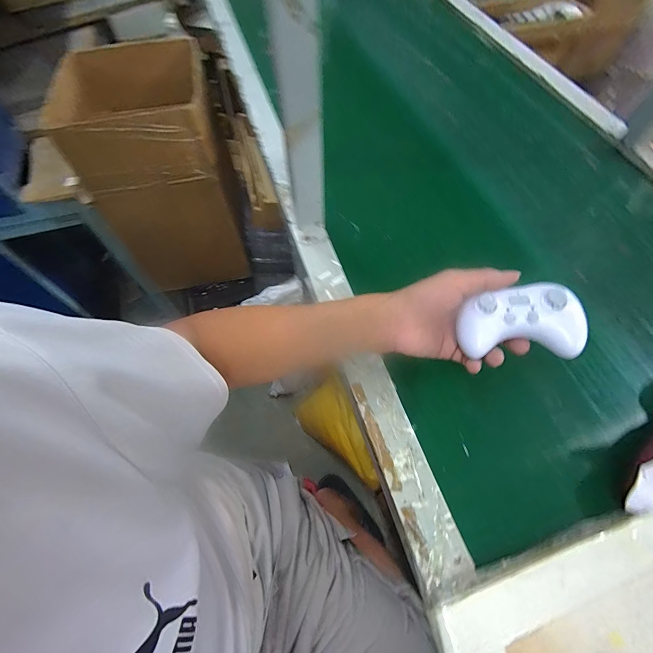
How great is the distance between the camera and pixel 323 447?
42.89 inches

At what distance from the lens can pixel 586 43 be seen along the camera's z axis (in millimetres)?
1638

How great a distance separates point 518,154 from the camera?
1.997 ft

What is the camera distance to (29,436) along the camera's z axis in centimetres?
14.2

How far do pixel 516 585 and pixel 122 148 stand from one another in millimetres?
912

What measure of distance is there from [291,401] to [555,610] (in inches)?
35.84

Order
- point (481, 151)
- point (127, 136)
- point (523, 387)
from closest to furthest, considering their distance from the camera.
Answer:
point (523, 387)
point (481, 151)
point (127, 136)

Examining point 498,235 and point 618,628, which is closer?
point 618,628

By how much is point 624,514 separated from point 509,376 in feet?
0.59

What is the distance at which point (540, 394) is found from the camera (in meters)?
0.44

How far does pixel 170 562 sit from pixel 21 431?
0.11 metres

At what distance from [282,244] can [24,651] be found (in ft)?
3.03

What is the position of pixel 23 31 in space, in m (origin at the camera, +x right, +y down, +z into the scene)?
(-0.971, -0.946, 1.132)

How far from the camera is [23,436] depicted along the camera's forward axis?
5.54 inches

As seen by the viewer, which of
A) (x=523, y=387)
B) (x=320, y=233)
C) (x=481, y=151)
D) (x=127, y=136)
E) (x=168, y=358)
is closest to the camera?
(x=168, y=358)

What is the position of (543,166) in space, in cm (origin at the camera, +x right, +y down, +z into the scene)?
(38.6, -28.5, 60.0)

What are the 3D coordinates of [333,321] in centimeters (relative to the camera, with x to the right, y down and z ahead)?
(0.8, -0.5, 36.4)

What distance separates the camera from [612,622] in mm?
294

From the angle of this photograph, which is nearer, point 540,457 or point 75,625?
point 75,625

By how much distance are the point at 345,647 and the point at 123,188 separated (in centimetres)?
90.7

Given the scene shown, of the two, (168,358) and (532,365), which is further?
(532,365)

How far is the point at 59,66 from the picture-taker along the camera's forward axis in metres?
0.75

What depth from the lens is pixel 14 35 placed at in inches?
44.93
